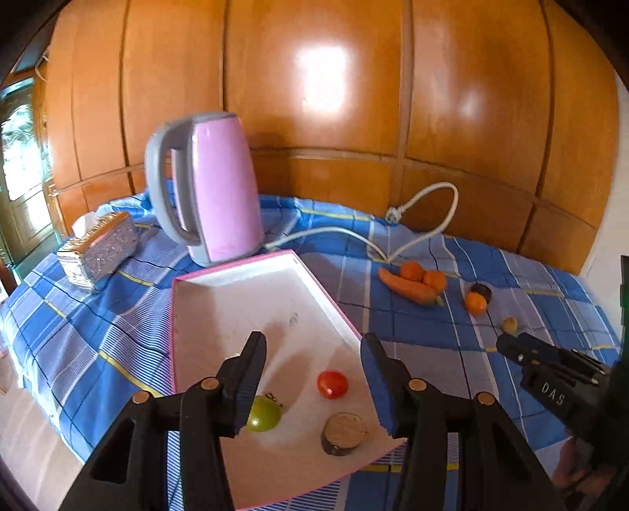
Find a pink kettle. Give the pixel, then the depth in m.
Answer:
(214,189), 0.304 m

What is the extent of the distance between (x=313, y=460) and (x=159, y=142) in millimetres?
364

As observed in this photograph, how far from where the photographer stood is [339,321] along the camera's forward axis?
0.27 metres

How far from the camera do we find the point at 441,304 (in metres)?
0.30

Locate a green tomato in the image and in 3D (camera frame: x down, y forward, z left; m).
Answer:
(263, 414), at (0.111, 0.166, 0.038)

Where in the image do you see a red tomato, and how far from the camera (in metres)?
[332,384], 0.198 metres

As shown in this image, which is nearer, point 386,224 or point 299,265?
point 299,265

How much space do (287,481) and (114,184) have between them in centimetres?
90.4

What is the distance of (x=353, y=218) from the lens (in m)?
0.51

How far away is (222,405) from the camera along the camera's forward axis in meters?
0.07

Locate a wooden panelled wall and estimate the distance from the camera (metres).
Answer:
[354, 98], 0.376 metres

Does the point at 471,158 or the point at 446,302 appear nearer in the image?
the point at 446,302

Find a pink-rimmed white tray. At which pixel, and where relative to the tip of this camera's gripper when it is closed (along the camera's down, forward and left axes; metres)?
(236, 299), offset (-0.001, 0.183, 0.102)

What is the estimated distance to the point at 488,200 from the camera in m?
0.43

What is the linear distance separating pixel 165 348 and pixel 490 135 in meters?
0.68

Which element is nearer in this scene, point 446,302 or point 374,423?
point 374,423

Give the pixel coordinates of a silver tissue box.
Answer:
[96, 252]

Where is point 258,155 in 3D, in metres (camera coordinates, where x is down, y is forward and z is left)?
(-0.262, 0.479, 0.120)

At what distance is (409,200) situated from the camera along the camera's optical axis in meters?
0.48

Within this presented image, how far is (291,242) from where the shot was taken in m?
0.44

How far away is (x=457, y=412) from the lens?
6.2cm

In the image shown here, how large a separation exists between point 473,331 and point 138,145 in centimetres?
88.7

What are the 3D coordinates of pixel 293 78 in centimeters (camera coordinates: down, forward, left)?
(-39.2, 36.7, 3.7)
